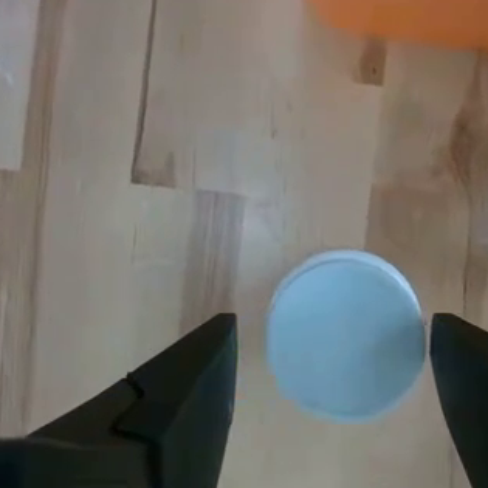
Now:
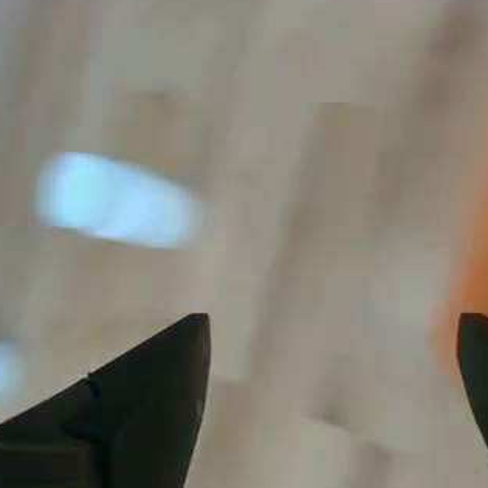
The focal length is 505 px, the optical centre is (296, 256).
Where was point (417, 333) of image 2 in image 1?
[228, 44]
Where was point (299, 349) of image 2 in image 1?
[82, 100]
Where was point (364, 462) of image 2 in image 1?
[191, 216]
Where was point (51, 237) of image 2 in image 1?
out of view
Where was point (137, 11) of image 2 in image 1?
out of view
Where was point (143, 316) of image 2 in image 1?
out of view
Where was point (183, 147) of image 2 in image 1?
out of view
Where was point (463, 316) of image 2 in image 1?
on the gripper
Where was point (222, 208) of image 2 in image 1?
out of view
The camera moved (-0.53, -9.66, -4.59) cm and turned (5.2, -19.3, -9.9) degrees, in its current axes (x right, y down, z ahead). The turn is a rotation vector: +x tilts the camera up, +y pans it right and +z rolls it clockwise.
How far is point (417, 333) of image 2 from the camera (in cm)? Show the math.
In image 1: (228, 44)
Lens distortion: small
Corrected for the turn = (228, 44) rotated by (-5.2, 19.3, 9.9) degrees = (432, 98)
Shift in y = 98 - 333 = -235 px
Pixels from centre = 98 - 256 = -158 px
Depth = (focal length * move down - pixels from centre * move ahead) / shift = (505 * (-9.66) - (-158) * (-4.59)) / (-235) = (-4878.3 - 725.22) / (-235) = -5603.52 / (-235) = 23.8 cm
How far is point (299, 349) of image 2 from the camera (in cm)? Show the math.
In image 1: (82, 100)
Lens distortion: small
Corrected for the turn = (82, 100) rotated by (-5.2, 19.3, 9.9) degrees = (288, 141)
Shift in y = 141 - 349 = -208 px
Pixels from centre = 141 - 256 = -115 px
Depth = (focal length * move down - pixels from centre * move ahead) / shift = (505 * (-9.66) - (-115) * (-4.59)) / (-208) = (-4878.3 - 527.85) / (-208) = -5406.15 / (-208) = 26.0 cm
